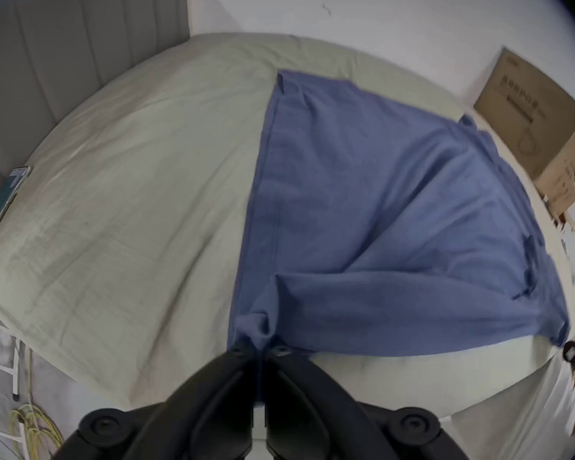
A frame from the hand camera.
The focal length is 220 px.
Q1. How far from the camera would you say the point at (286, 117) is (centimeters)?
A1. about 25.8 cm

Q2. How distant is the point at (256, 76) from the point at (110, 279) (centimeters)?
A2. about 39.1 cm

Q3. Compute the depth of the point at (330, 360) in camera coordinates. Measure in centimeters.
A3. about 13.8 cm

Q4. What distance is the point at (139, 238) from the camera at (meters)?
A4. about 0.142 m

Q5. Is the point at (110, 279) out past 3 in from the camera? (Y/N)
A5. Y

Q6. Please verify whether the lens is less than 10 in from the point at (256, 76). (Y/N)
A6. N

